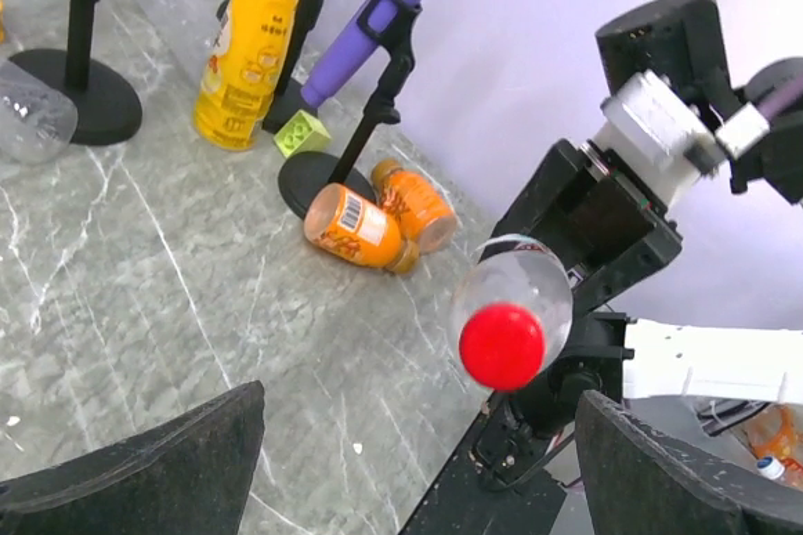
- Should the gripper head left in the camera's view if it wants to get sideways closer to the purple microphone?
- yes
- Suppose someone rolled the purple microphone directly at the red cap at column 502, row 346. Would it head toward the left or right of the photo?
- right
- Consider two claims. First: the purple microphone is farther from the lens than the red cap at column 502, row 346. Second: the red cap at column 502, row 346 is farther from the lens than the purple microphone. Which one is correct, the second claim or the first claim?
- the first claim
